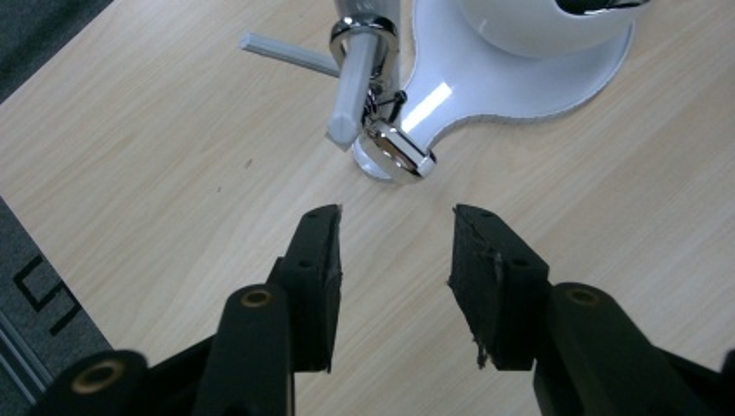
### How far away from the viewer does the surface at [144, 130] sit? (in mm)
333 millimeters

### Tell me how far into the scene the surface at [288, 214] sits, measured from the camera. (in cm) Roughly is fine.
31 centimeters

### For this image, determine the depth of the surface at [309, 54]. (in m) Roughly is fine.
0.16 meters

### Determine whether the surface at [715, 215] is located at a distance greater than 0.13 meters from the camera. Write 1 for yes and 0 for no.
1

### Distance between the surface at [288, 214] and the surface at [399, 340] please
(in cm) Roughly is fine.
14 centimeters

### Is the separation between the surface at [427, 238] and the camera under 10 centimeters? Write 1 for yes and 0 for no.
0

